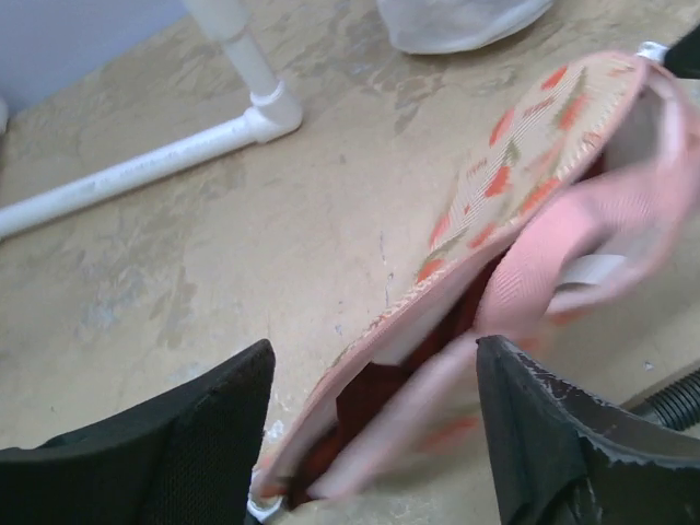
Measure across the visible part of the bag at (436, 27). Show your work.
True span: about 11.7 cm
Edge pixels: (386, 27), (526, 27)
Span in pixels = 526 - 386 = 140 px
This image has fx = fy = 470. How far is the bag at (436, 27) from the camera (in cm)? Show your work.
Depth = focal length * true span / span in pixels = 470 * 11.7 / 140 = 39.3 cm
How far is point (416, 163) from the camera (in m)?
0.396
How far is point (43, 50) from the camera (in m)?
0.560
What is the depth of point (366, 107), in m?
0.435
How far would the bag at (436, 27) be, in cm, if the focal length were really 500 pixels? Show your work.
Depth = focal length * true span / span in pixels = 500 * 11.7 / 140 = 41.8 cm
